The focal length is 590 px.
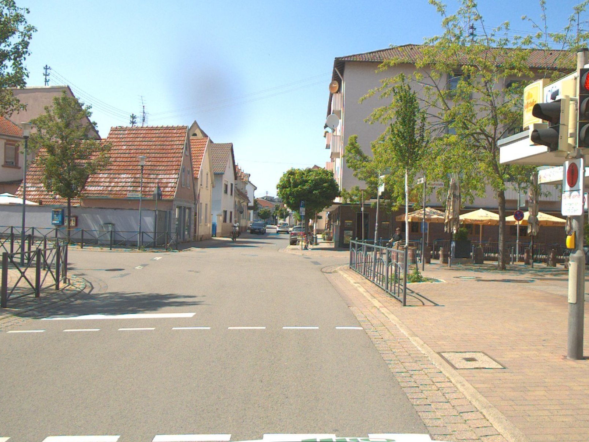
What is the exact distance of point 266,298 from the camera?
1199 centimetres

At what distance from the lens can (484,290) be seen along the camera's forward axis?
41.9 feet

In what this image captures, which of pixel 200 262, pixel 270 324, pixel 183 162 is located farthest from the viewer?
pixel 183 162

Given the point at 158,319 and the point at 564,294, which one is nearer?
the point at 158,319

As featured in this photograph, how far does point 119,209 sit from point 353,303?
25434 millimetres

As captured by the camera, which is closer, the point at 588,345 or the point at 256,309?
the point at 588,345

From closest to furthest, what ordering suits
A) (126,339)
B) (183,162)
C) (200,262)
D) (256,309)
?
(126,339), (256,309), (200,262), (183,162)

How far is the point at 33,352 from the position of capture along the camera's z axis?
22.9ft

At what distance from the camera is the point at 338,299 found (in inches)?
461

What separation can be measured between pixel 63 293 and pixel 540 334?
32.3ft

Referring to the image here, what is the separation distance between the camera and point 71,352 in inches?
268

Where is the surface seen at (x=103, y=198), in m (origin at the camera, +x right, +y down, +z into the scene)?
(-12.17, -1.37, 38.39)

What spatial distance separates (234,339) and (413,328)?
100 inches

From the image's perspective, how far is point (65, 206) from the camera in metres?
39.7

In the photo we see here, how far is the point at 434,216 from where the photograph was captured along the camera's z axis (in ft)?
108

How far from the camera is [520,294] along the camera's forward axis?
11.8 meters

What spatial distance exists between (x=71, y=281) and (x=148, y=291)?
3.11 m

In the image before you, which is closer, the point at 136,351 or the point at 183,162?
the point at 136,351

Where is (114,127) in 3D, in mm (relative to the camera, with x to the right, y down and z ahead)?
(-12733, -6265, 42509)

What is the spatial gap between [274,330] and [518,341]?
3161mm

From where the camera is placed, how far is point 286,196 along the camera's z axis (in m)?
38.4

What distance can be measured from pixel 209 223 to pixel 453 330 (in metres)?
43.7

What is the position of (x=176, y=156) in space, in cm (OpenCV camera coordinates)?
(-779, -409, 3967)
